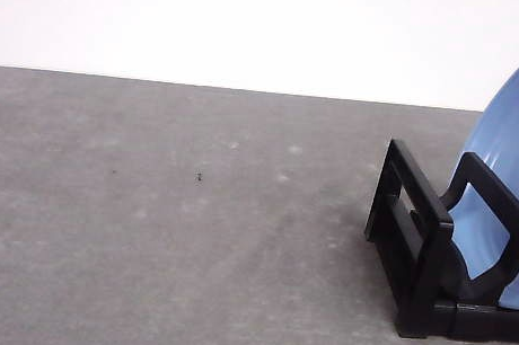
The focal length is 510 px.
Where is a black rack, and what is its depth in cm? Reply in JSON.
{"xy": [441, 301], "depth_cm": 30.9}
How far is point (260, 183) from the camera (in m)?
0.470
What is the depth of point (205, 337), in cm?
29.3
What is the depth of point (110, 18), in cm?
66.3
